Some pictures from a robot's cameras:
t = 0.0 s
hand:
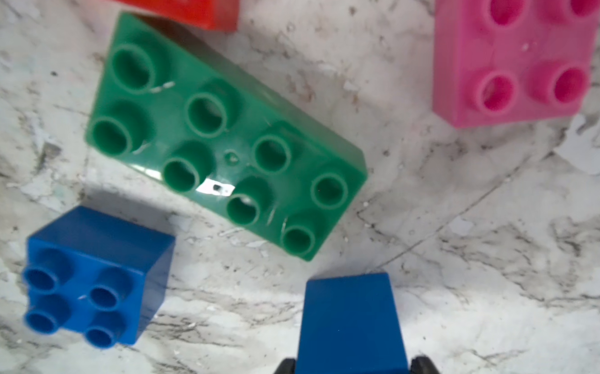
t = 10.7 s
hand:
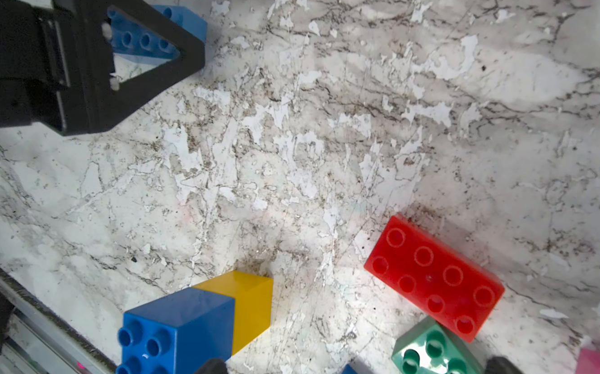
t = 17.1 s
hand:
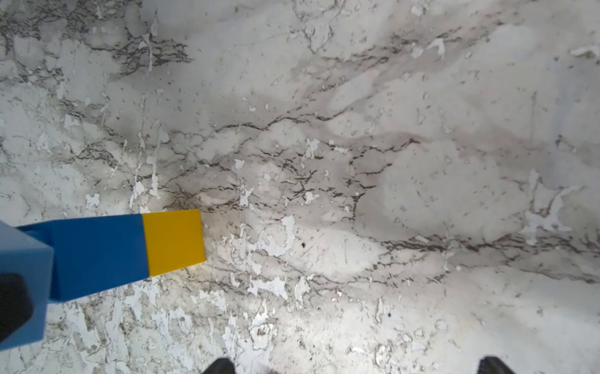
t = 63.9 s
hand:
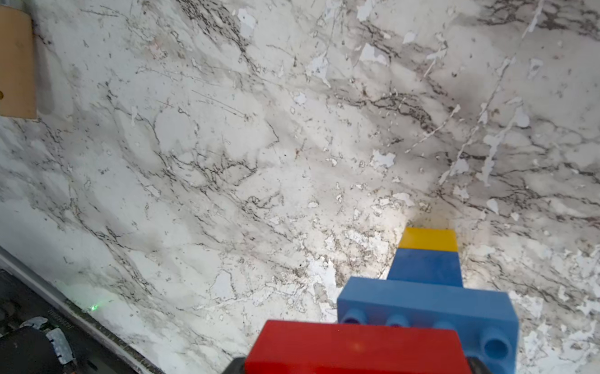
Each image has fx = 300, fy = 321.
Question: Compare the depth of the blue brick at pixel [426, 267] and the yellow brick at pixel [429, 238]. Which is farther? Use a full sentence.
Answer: Depth comparison of the blue brick at pixel [426, 267] and the yellow brick at pixel [429, 238]: the farther is the yellow brick.

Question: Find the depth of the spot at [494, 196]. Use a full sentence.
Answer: The z-distance from the camera to the spot at [494, 196] is 16.6 cm.

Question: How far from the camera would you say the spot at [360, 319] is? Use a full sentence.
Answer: Seen from the camera, the spot at [360, 319] lies at a depth of 11.7 cm.

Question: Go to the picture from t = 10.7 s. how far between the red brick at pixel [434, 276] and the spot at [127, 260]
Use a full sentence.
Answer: Measured in 3D, the distance from the red brick at pixel [434, 276] to the spot at [127, 260] is 23.6 cm.

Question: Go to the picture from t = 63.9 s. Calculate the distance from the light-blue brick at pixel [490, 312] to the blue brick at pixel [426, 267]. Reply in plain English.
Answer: Straight-line distance, the light-blue brick at pixel [490, 312] to the blue brick at pixel [426, 267]: 4.4 cm.

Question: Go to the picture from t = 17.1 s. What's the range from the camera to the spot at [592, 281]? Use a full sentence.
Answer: The camera is separated from the spot at [592, 281] by 11.1 cm.

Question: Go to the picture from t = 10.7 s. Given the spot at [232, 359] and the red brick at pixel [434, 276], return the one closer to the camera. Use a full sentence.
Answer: Out of the spot at [232, 359] and the red brick at pixel [434, 276], closest to the camera is the red brick at pixel [434, 276].

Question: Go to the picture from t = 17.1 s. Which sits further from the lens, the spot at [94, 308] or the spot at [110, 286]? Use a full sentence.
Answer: Between the spot at [94, 308] and the spot at [110, 286], the one that lies farther from the camera is the spot at [94, 308].

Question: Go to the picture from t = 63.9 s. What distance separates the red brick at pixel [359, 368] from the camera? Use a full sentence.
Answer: The distance between the lens and the red brick at pixel [359, 368] is 7.0 cm.

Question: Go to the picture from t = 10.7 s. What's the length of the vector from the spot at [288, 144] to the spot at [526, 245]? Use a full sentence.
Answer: As the crow flies, the spot at [288, 144] to the spot at [526, 245] is 14.7 cm.

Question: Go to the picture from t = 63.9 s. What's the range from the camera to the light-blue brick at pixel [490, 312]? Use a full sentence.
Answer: Seen from the camera, the light-blue brick at pixel [490, 312] lies at a depth of 9.9 cm.

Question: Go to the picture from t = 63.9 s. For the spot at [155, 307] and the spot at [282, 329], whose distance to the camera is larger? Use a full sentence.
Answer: Between the spot at [155, 307] and the spot at [282, 329], the object deeper in the scene is the spot at [155, 307].

